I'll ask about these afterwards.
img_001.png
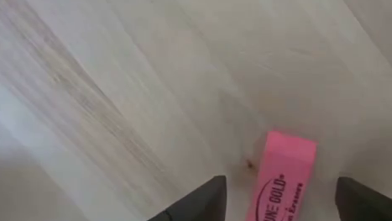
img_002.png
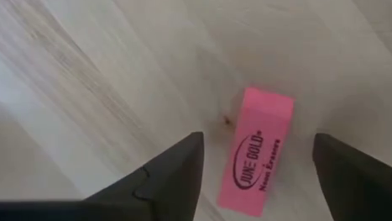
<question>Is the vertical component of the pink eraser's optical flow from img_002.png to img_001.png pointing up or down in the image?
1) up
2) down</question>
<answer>2) down</answer>
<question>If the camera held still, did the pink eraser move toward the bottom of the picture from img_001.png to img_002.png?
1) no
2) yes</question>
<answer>1) no</answer>
